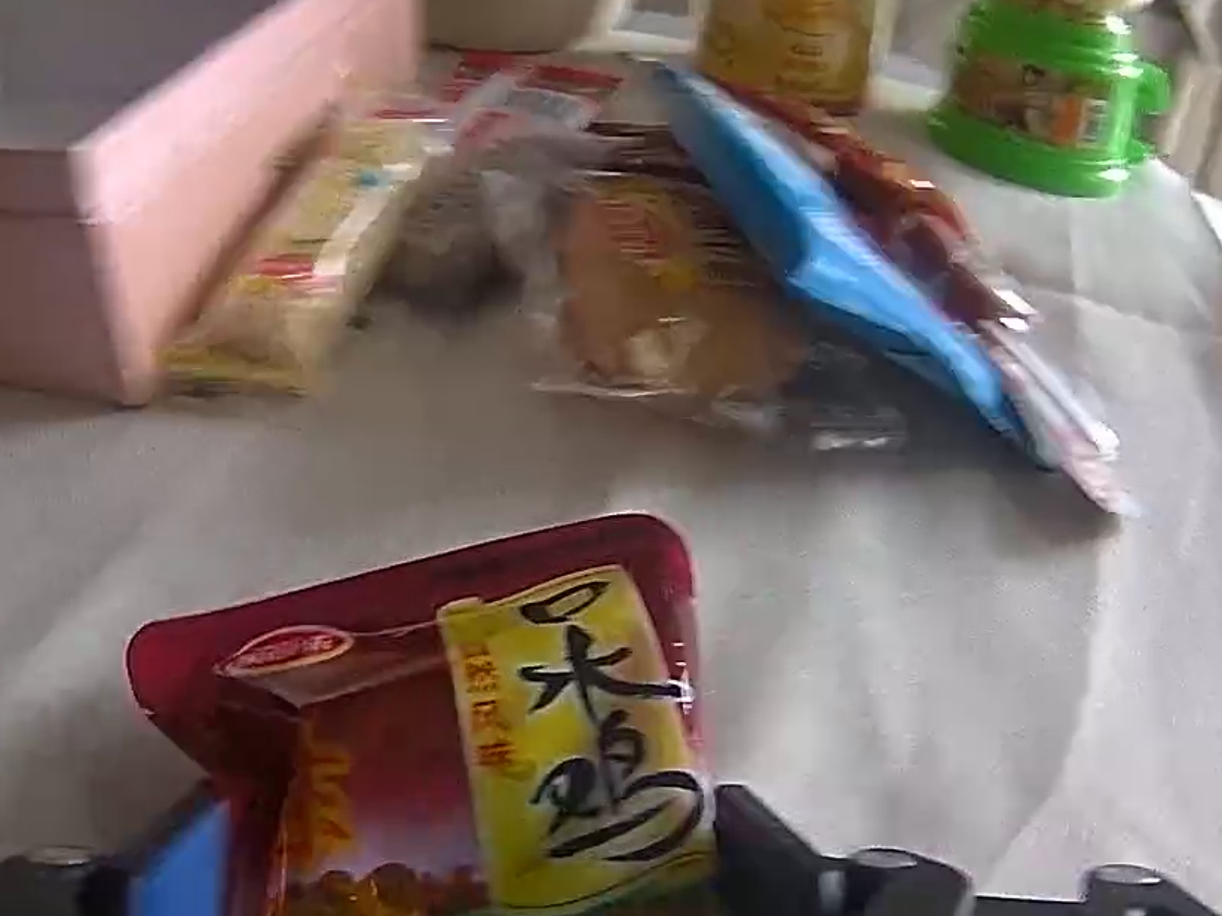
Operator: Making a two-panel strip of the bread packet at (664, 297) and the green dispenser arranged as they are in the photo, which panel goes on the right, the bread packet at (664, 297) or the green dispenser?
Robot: the green dispenser
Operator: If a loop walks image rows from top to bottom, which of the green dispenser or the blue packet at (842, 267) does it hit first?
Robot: the green dispenser
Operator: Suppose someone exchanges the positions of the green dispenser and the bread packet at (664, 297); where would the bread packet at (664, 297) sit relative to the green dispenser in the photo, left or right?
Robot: right
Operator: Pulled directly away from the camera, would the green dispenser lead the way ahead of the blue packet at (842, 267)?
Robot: yes
